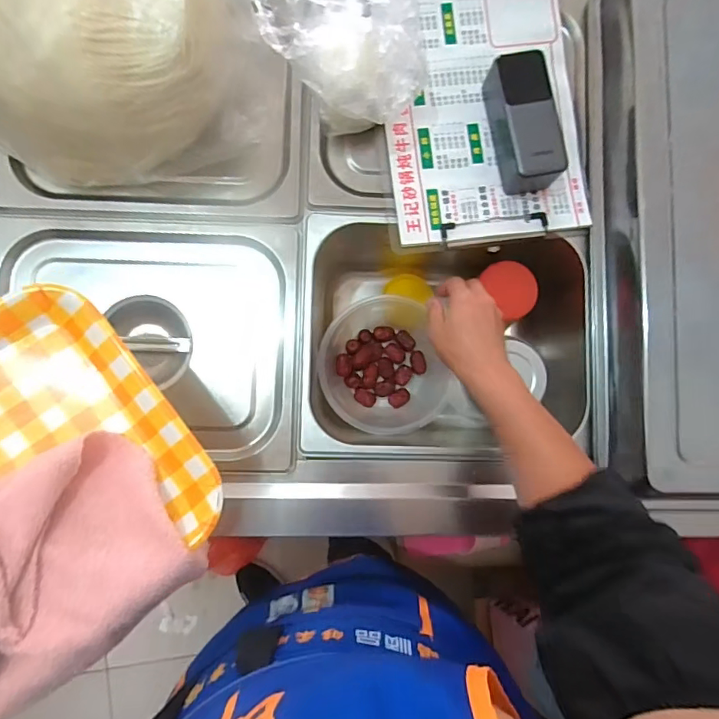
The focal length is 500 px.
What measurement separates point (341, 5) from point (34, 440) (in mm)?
506

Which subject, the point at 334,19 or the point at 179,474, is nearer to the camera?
the point at 179,474

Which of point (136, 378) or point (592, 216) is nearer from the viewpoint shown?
point (136, 378)

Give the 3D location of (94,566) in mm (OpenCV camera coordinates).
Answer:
(-200, 157, 381)

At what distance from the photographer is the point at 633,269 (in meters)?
0.528

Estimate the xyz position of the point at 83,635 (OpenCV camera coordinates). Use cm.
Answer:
(-19.8, 19.9, 36.2)

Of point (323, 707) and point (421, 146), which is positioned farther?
point (421, 146)

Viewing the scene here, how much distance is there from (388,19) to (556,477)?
46.6cm

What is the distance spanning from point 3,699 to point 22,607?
0.057 metres

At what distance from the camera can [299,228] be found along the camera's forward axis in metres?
0.541

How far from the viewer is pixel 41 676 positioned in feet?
1.158

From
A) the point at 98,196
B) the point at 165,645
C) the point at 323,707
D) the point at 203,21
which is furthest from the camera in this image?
the point at 165,645

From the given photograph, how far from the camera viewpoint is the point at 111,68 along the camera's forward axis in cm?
42.1

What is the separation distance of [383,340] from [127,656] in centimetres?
109.4

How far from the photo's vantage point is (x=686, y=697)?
0.799 feet

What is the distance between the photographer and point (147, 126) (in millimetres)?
466

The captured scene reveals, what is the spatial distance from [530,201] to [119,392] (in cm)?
45.4

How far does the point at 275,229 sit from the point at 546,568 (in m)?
0.410

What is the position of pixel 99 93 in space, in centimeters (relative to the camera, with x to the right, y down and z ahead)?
(-22.2, -22.6, 42.9)

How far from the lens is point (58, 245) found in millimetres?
544

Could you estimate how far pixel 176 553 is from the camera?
1.255 feet

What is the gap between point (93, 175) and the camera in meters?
0.523

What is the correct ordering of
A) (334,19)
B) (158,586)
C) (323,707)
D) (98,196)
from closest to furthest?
(323,707) < (158,586) < (334,19) < (98,196)
